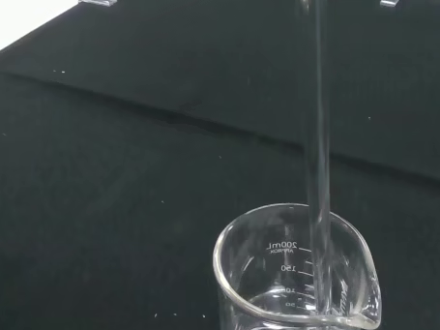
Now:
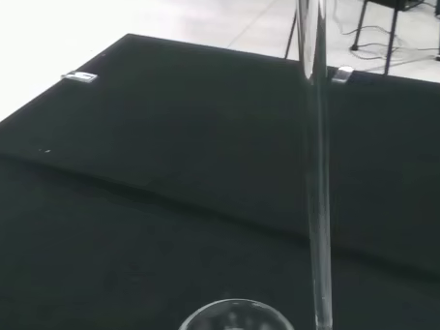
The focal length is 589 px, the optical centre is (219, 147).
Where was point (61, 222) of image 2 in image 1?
[76, 142]
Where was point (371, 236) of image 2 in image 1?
[436, 160]
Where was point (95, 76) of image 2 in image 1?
[114, 1]
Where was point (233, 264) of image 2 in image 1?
[273, 188]
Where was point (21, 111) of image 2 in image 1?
[34, 33]
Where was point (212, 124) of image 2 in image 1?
[245, 46]
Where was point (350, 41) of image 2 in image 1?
out of view
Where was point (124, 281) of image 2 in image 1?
[147, 204]
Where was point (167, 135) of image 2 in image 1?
[195, 56]
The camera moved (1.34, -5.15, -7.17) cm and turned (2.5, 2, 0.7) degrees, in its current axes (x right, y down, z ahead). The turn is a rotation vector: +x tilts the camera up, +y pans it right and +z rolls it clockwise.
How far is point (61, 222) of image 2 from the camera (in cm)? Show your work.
Same point in image 1: (76, 142)
Lens distortion: small
With the camera's turn undone = (76, 142) rotated by (-2.5, -2, -0.7) degrees = (54, 170)
Disparity in y = 170 - 222 = -52 px
Pixels from centre = 170 - 147 = 23 px
Depth = (focal length * move down - pixels from centre * move ahead) / disparity = (589 * (-5.15) - 23 * (-7.17)) / (-52) = (-3033.35 - (-164.91)) / (-52) = -2868.44 / (-52) = 55.2 cm
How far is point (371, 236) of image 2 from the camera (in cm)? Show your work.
Same point in image 1: (436, 160)
Lens distortion: small
With the camera's turn undone = (436, 160) rotated by (-2.5, -2, -0.7) degrees = (414, 183)
Disparity in y = 183 - 236 = -53 px
Pixels from centre = 183 - 147 = 36 px
Depth = (focal length * move down - pixels from centre * move ahead) / disparity = (589 * (-5.15) - 36 * (-7.17)) / (-53) = (-3033.35 - (-258.12)) / (-53) = -2775.23 / (-53) = 52.4 cm
